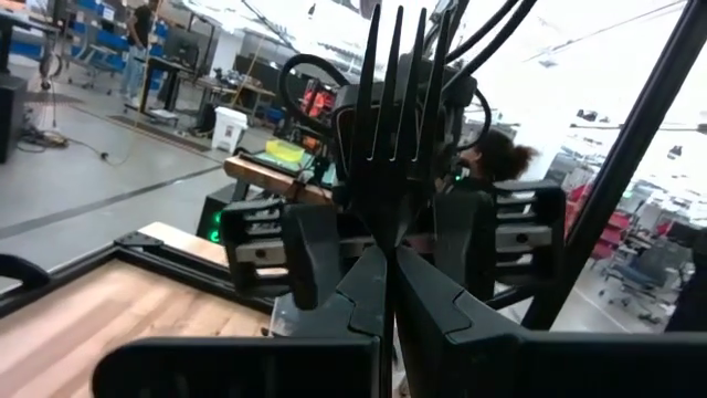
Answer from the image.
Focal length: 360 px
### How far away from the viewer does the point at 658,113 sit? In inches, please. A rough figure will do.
Around 20 in.

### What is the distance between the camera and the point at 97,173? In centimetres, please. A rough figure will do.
Around 319 cm.

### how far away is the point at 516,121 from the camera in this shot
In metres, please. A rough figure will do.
Around 4.47 m.

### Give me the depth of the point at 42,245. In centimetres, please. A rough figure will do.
Around 201 cm.

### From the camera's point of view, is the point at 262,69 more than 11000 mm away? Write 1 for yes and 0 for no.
0

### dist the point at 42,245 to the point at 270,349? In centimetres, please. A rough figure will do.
Around 266 cm.

